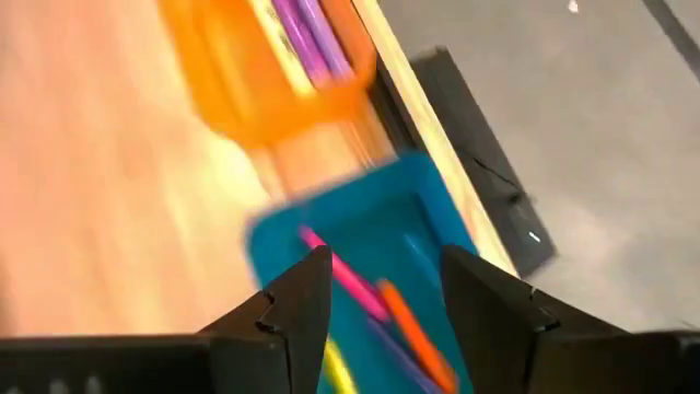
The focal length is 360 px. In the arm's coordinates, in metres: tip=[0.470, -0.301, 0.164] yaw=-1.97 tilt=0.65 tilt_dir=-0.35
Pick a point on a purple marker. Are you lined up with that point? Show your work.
Purple marker: at (302, 42)
Where the gripper would land, going straight down: (378, 284)
Error right in the image ≈ -0.060 m
Error up in the image ≈ 0.193 m
Image right, in the arm's axes = (cos(yaw), sin(yaw)) = (cos(-1.97), sin(-1.97)) = (-0.389, -0.921)
Image up, in the arm's axes = (-sin(yaw), cos(yaw)) = (0.921, -0.389)
Move = error right × image right + error up × image up = -0.060 × (-0.389, -0.921) + 0.193 × (0.921, -0.389) = (0.201, -0.020) m
Target = tip + move = (0.470, -0.301) + (0.201, -0.020) = (0.671, -0.321) m
Length of the move = √(0.201² + (-0.020)²) = 0.202 m
Lined up (within 0.02 m)? 0.202 ≥ 0.02, so no
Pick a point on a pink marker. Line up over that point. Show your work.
Pink marker: at (356, 285)
Where the gripper would land, going straight down: (378, 284)
Error right in the image ≈ -0.016 m
Error up in the image ≈ 0.000 m
Image right, in the arm's axes = (cos(yaw), sin(yaw)) = (cos(-1.97), sin(-1.97)) = (-0.389, -0.921)
Image up, in the arm's axes = (-sin(yaw), cos(yaw)) = (0.921, -0.389)
Move = error right × image right + error up × image up = -0.016 × (-0.389, -0.921) + 0.000 × (0.921, -0.389) = (0.006, 0.015) m
Target = tip + move = (0.470, -0.301) + (0.006, 0.015) = (0.476, -0.286) m
Length of the move = √(0.006² + 0.015²) = 0.016 m
Lined up before the move (within 0.02 m)? 0.016 < 0.02, so yes
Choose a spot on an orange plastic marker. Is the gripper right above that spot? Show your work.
Orange plastic marker: at (435, 366)
Where the gripper would land, going straight down: (378, 284)
Error right in the image ≈ 0.039 m
Error up in the image ≈ -0.054 m
Image right, in the arm's axes = (cos(yaw), sin(yaw)) = (cos(-1.97), sin(-1.97)) = (-0.389, -0.921)
Image up, in the arm's axes = (-sin(yaw), cos(yaw)) = (0.921, -0.389)
Move = error right × image right + error up × image up = 0.039 × (-0.389, -0.921) + (-0.054) × (0.921, -0.389) = (-0.065, -0.015) m
Target = tip + move = (0.470, -0.301) + (-0.065, -0.015) = (0.405, -0.316) m
Length of the move = √((-0.065)² + (-0.015)²) = 0.067 m
Lined up (within 0.02 m)? 0.067 ≥ 0.02, so no
